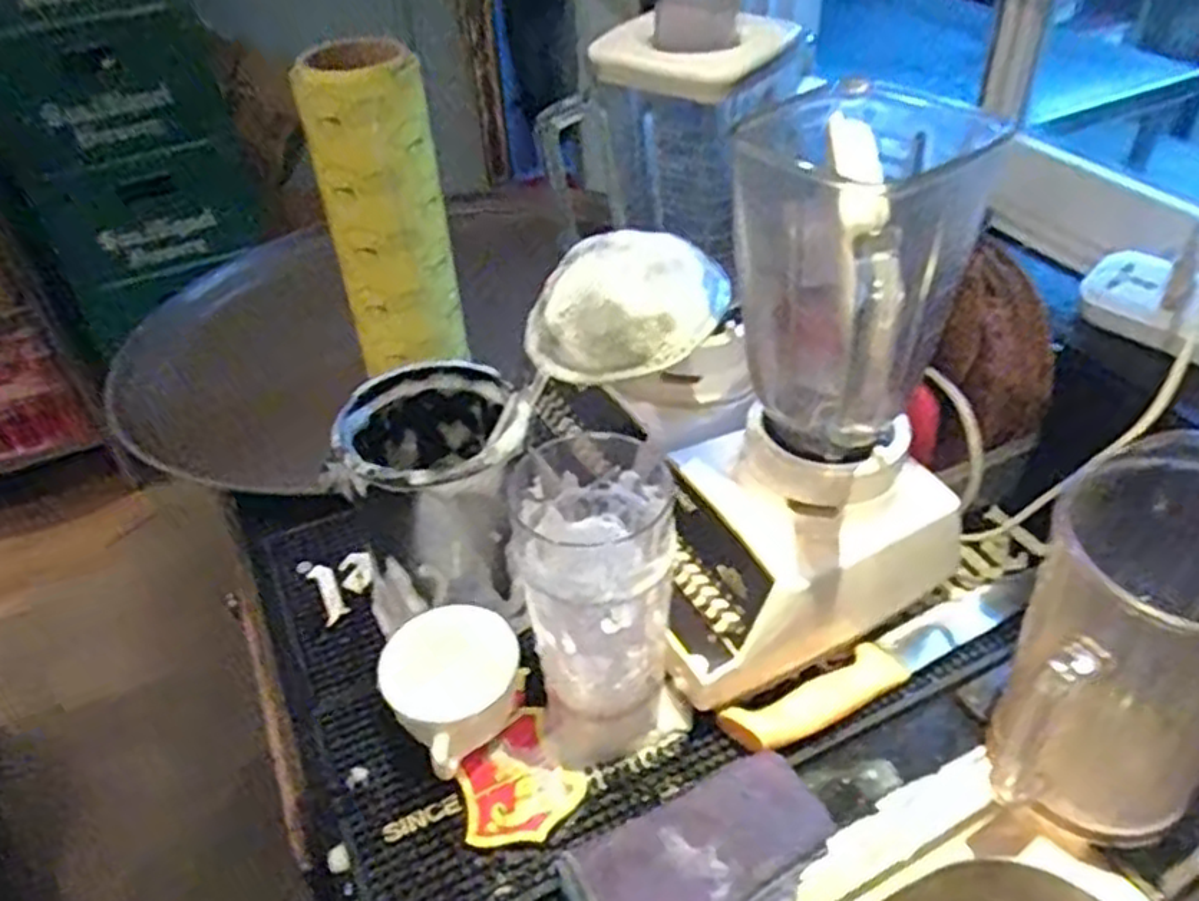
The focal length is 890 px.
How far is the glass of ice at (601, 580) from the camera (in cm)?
54.8
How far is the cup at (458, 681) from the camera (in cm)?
58.4
